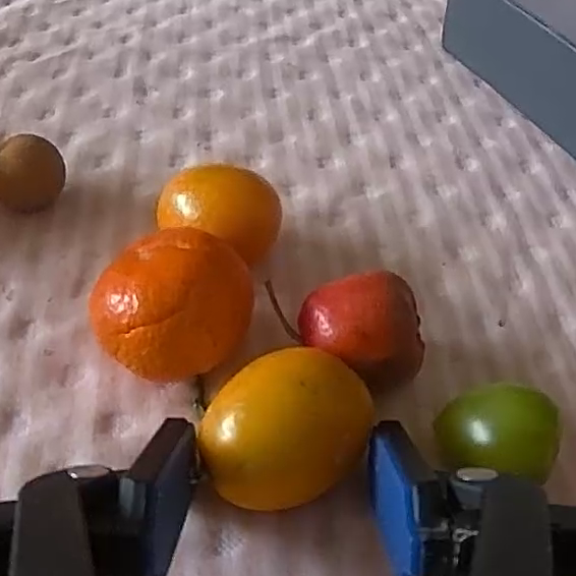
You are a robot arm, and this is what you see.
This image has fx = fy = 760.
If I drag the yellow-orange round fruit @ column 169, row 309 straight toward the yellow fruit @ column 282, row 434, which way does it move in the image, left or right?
Right
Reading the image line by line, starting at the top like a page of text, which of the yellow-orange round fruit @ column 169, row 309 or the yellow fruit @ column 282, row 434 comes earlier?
The yellow-orange round fruit
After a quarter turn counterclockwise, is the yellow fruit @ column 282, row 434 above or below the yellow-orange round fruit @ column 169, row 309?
Above
